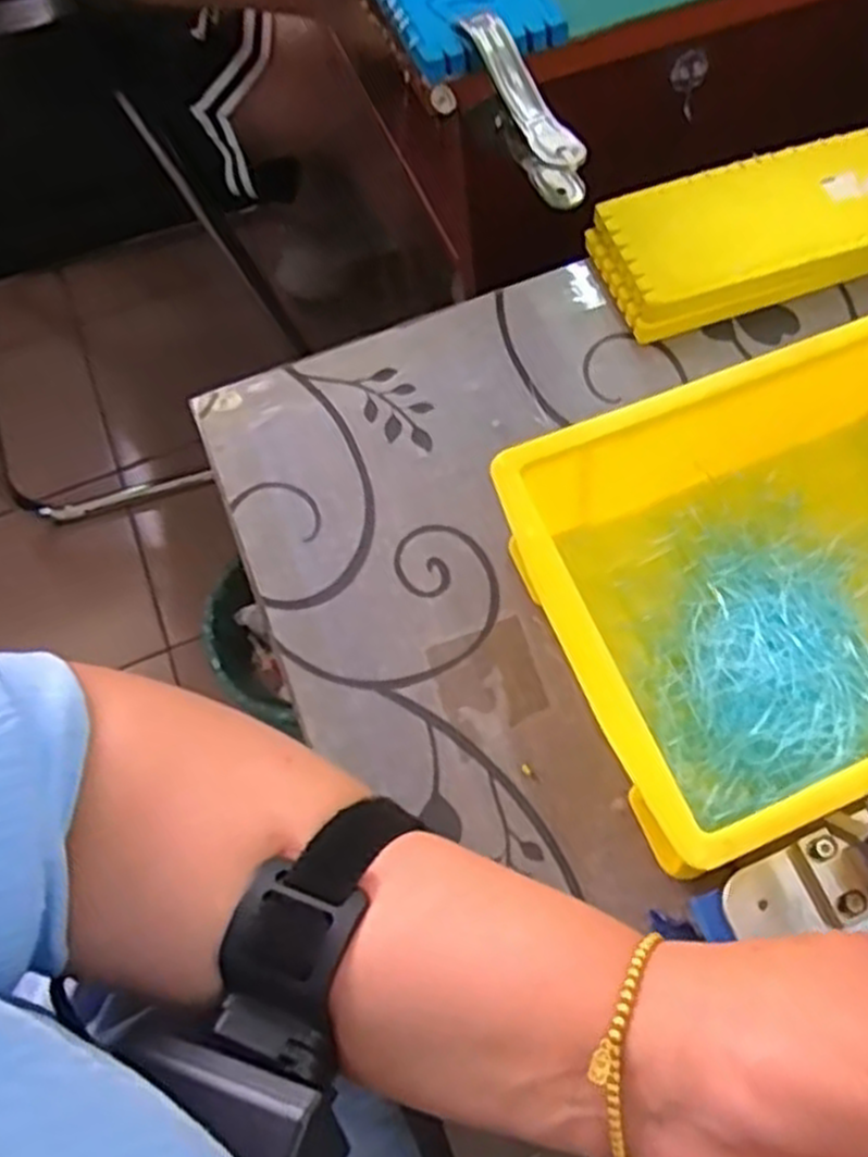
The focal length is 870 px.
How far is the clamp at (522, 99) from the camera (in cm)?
43.8
